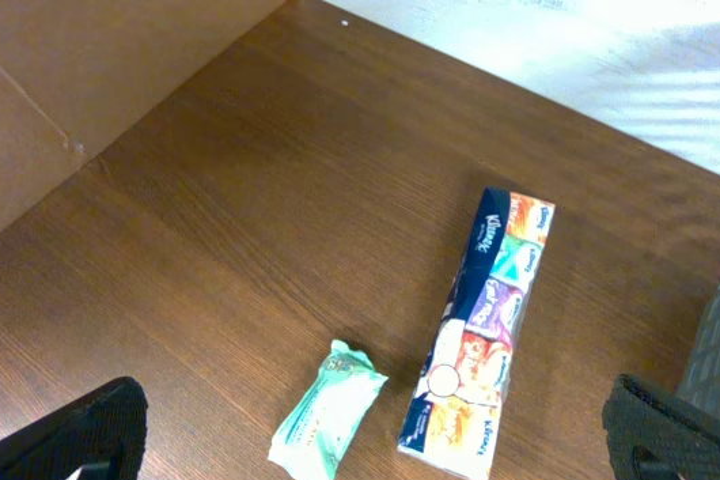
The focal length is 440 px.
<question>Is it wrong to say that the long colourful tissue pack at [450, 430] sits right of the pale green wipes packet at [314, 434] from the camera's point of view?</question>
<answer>no</answer>
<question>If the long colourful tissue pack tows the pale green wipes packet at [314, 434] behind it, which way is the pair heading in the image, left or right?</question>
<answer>right</answer>
